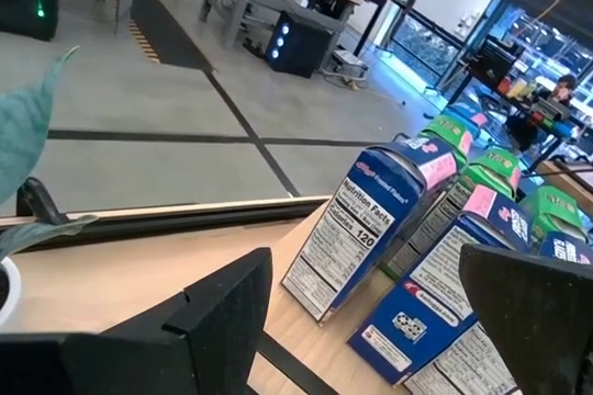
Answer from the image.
**Is the gap between the fingertips and the blue box at column 564, row 247 smaller than 0.07 metres? Return a boolean.**
false

